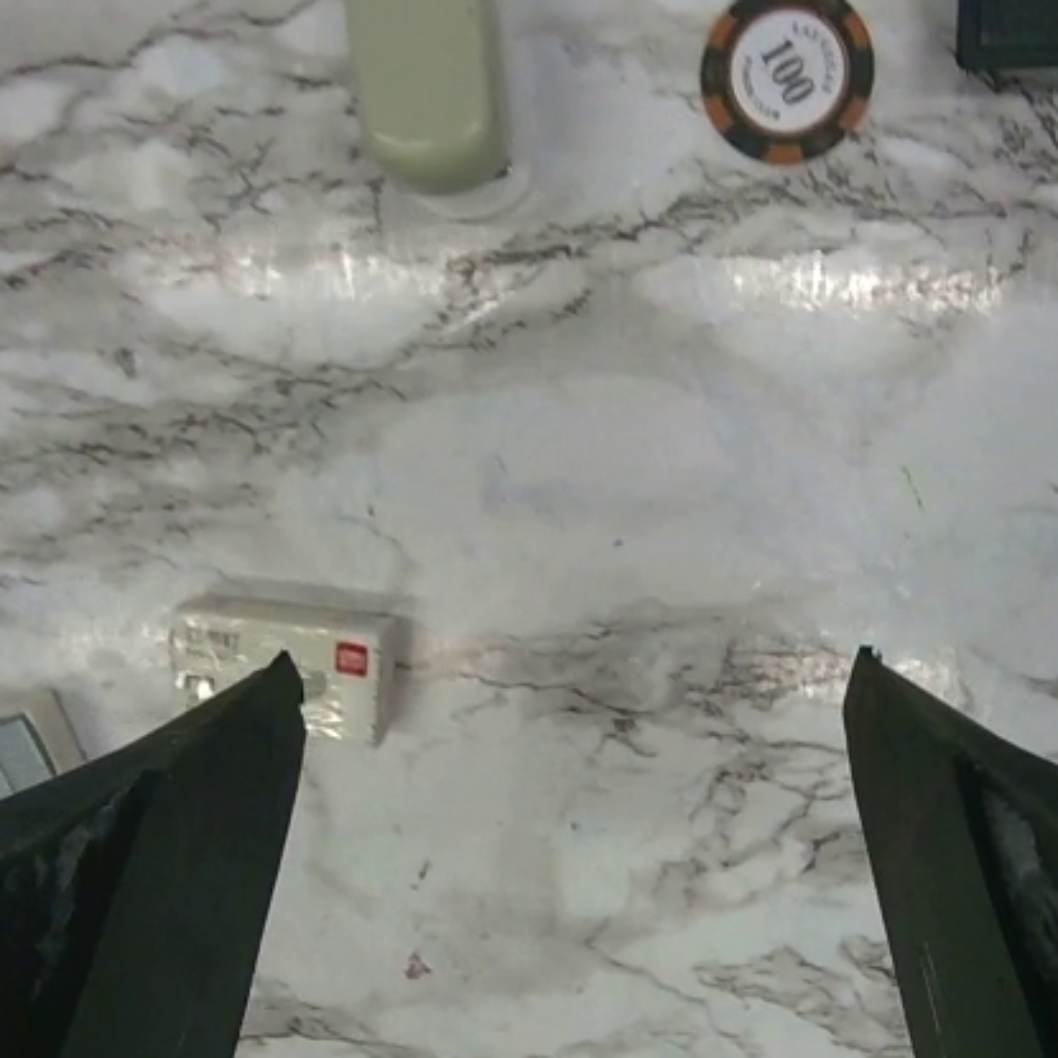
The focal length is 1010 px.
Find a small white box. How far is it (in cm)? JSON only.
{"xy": [225, 638], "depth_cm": 25.0}
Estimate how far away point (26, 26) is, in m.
0.237
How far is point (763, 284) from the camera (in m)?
0.242
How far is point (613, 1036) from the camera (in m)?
0.287
